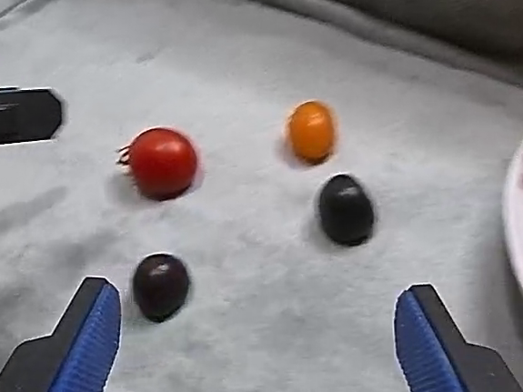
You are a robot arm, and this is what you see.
Prompt: How wide is the red tomato-like fruit @ (159, 160), so I know how far to open the claw in cm? Roughly is fine. Digits only.
Response: 3

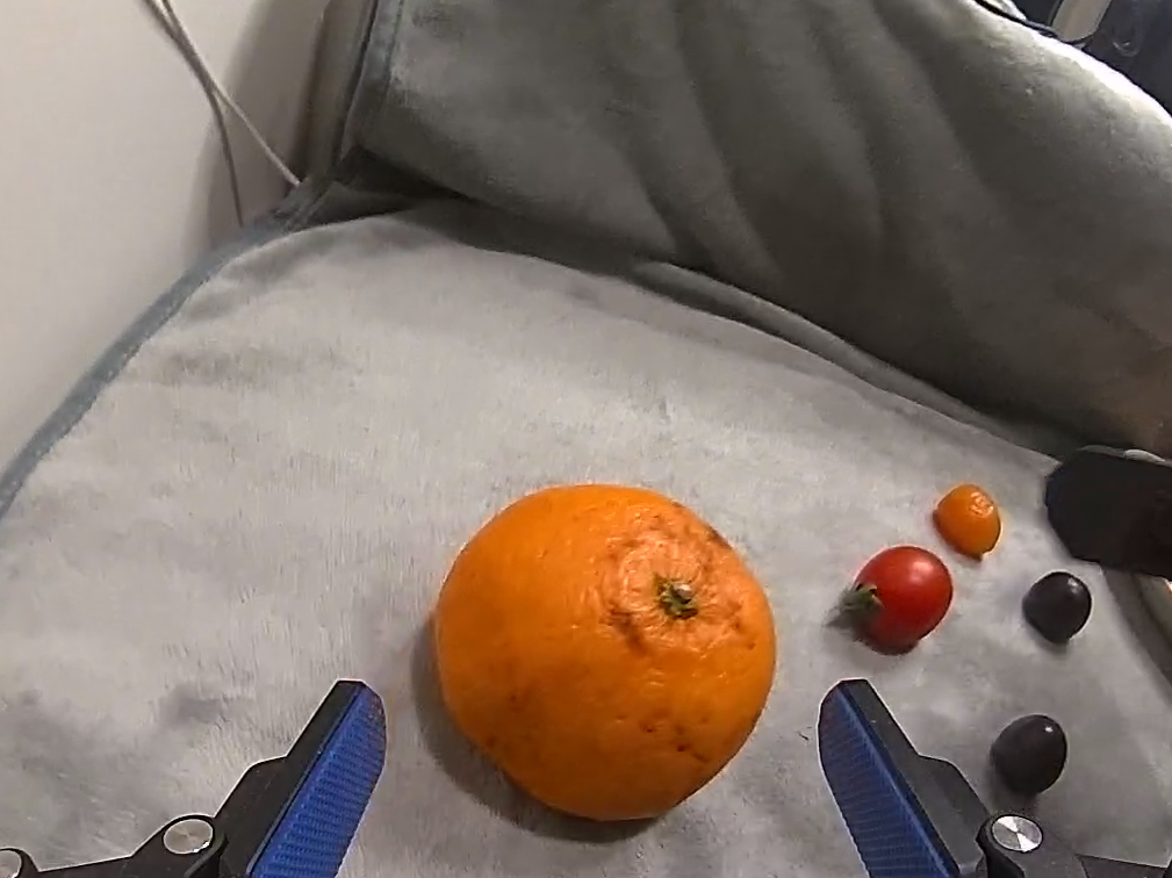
Prompt: How wide is the large orange @ (606, 649), so I know how far to open the claw in cm? Roughly is fine. Digits only.
Response: 7

